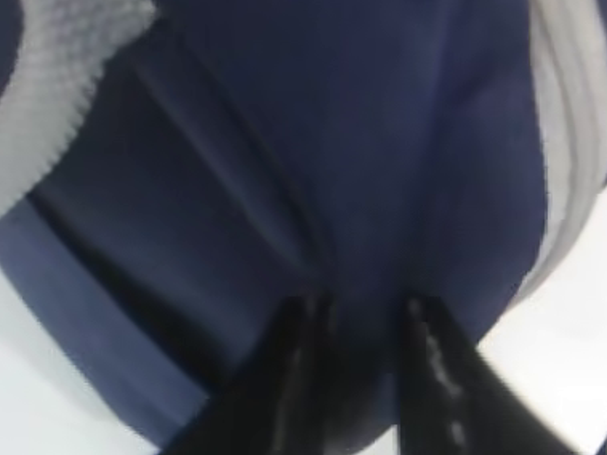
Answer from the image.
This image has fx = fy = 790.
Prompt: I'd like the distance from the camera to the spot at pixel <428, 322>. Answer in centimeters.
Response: 10.5 cm.

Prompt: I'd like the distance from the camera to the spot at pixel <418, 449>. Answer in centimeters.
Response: 10.2 cm.

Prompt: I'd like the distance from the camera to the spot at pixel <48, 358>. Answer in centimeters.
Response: 27.3 cm.

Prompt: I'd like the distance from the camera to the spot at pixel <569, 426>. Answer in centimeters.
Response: 31.0 cm.

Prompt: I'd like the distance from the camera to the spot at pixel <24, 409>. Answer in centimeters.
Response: 27.1 cm.

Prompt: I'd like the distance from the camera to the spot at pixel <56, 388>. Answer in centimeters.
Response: 27.3 cm.

